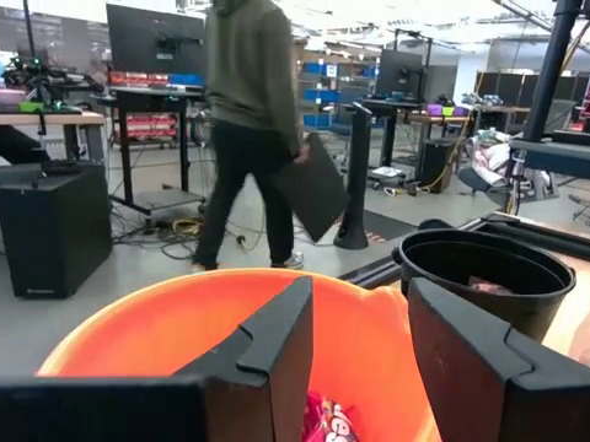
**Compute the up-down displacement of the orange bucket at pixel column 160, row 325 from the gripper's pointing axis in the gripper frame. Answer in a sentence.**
You need 71 mm down.

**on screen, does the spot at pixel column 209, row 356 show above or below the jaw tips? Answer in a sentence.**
In the photo, the spot at pixel column 209, row 356 is below the jaw tips.

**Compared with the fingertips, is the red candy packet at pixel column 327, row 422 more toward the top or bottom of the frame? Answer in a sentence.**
The red candy packet at pixel column 327, row 422 is nearer the bottom of the frame than the fingertips.

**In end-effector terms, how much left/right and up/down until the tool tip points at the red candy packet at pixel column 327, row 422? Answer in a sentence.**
That's 10 mm to the left and 114 mm down.

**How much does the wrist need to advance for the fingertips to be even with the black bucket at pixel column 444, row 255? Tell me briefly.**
About 284 mm.

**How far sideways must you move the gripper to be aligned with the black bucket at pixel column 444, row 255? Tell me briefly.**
111 mm to the right or so.

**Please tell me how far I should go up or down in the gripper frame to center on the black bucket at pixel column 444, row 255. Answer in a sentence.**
The TCP, moving up or down in the tool frame to center on the black bucket at pixel column 444, row 255, needs to go 117 mm down.

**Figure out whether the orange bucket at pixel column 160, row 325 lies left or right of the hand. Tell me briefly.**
Easy: left.

